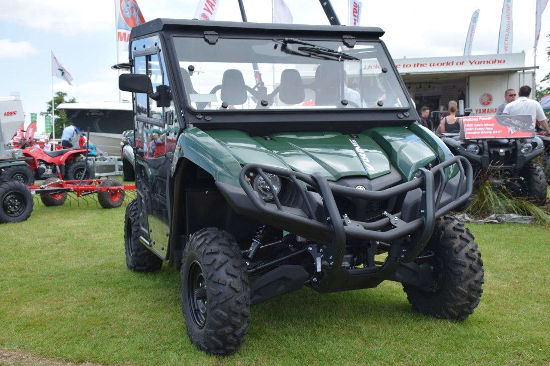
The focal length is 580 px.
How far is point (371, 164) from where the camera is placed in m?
3.82

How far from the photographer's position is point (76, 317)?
4.61 meters

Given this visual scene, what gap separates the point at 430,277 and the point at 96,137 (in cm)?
1737

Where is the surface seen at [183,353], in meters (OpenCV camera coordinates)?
(-0.60, 1.12, 3.81)

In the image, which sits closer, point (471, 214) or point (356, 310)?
point (356, 310)

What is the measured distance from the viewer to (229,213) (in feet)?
14.0

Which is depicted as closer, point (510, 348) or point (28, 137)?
point (510, 348)

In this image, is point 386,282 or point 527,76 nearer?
point 386,282

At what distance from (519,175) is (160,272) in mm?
5992

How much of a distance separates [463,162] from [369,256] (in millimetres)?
1070

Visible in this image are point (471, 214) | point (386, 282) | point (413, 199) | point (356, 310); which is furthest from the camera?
point (471, 214)

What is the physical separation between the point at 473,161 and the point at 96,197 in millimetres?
8804

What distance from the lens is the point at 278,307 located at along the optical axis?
478 cm

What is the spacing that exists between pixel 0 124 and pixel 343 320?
29.0 ft

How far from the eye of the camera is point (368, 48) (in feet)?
15.9

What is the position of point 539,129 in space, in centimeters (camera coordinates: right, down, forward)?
(614, -125, 1354)

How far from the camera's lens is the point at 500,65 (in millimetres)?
19844

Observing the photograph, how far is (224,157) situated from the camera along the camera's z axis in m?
3.50

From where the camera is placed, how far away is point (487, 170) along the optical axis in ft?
28.3

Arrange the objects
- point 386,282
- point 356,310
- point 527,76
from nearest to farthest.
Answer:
point 356,310
point 386,282
point 527,76

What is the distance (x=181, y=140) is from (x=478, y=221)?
5627 mm

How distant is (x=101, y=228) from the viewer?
8.88m

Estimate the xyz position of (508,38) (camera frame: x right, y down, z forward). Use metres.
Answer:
(9.94, -6.15, 24.80)
